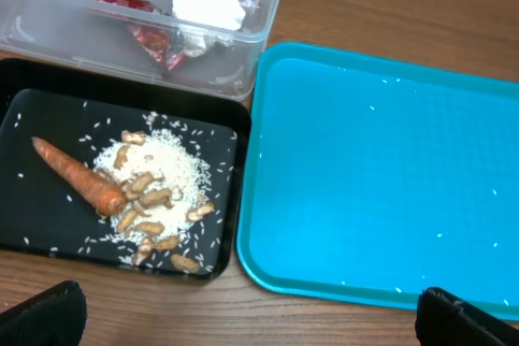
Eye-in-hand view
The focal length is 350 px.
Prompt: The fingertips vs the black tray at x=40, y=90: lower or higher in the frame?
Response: lower

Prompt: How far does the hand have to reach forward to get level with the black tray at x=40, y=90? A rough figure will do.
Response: 309 millimetres

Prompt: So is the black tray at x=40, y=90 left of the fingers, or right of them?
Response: left

